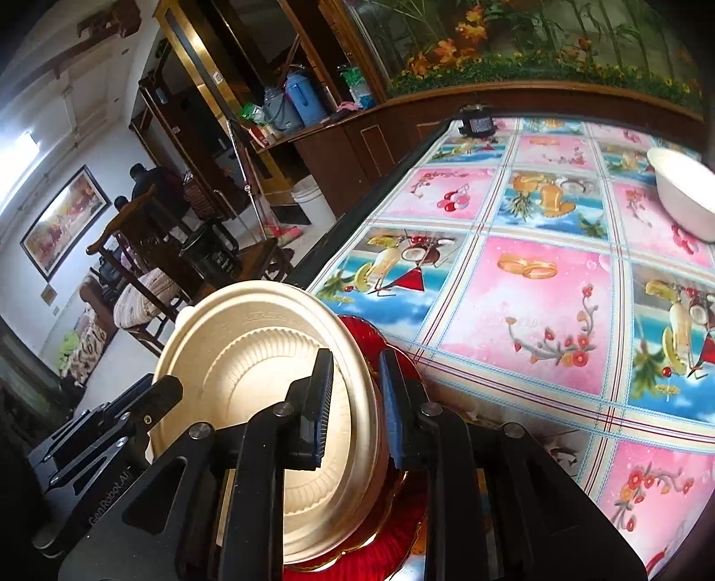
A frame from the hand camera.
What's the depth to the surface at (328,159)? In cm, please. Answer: 143
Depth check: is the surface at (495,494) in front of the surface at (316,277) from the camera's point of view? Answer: yes
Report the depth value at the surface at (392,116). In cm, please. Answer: 117
